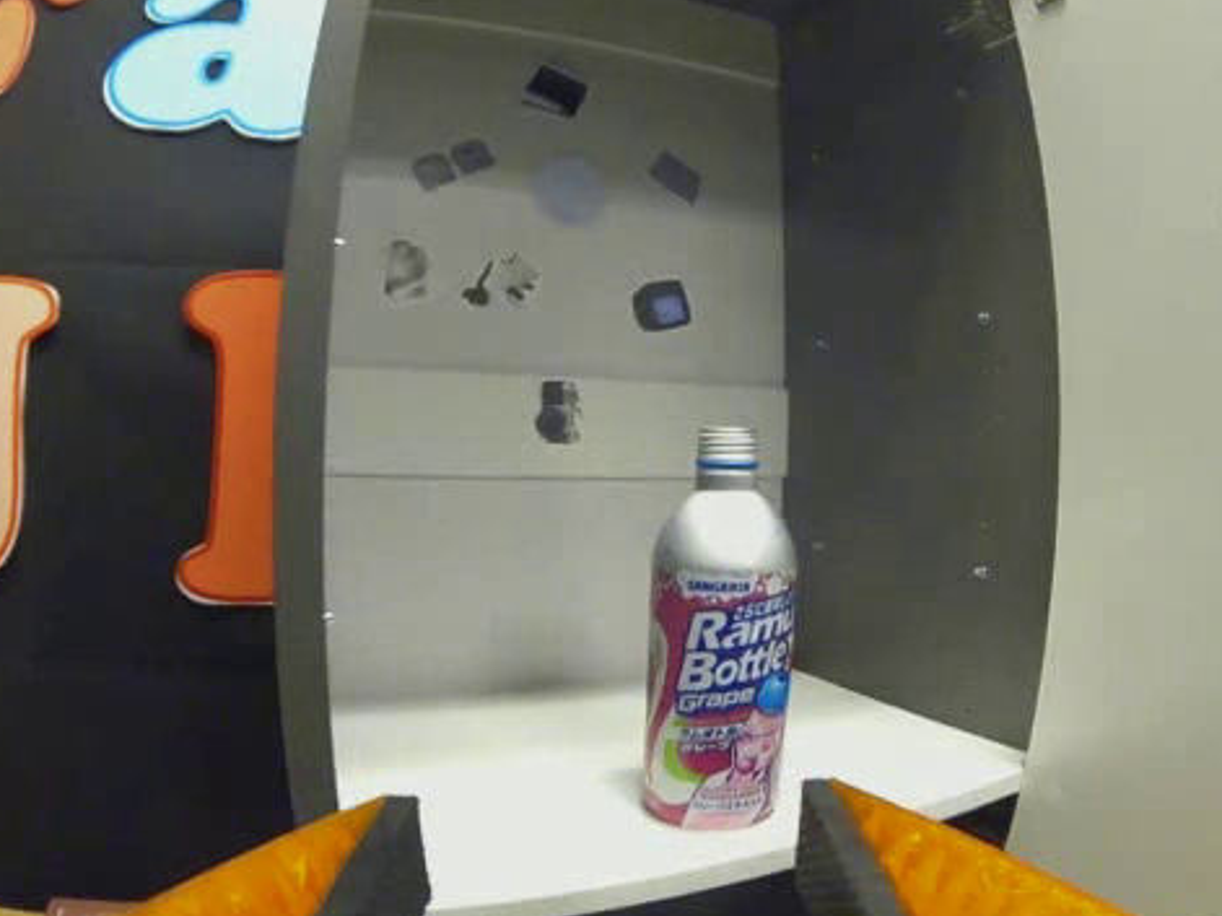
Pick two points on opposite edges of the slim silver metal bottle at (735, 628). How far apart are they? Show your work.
Actual size: about 6.0 cm
Edge pixels: (650, 625), (793, 631)
Size in pixels = sqrt((793 - 650)^2 + (631 - 625)^2) = 143 px
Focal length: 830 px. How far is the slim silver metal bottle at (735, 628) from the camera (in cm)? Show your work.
Distance from the camera = focal length * actual size / size in pixels = 830 * 6.0 / 143 = 34.8 cm
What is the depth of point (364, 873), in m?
0.112
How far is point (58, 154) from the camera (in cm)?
59.4
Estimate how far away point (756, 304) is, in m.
0.642
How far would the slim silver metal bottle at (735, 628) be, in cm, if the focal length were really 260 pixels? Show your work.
Distance from the camera = focal length * actual size / size in pixels = 260 * 6.0 / 143 = 10.9 cm
